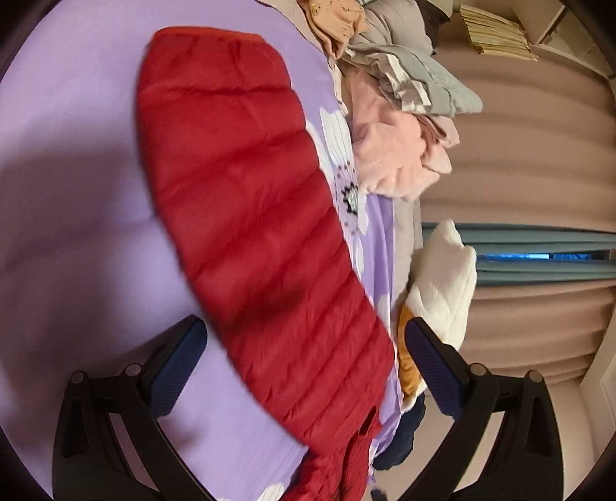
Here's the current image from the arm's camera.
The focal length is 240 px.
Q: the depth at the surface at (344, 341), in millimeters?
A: 216 mm or so.
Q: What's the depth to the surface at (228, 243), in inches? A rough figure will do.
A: Maybe 5 in.
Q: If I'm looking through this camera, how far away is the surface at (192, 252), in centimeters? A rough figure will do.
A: Somewhere near 11 cm.
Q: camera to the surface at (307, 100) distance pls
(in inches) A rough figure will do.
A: It's roughly 10 in from the lens.
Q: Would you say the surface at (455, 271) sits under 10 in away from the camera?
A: No
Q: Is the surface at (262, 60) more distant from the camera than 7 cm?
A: Yes
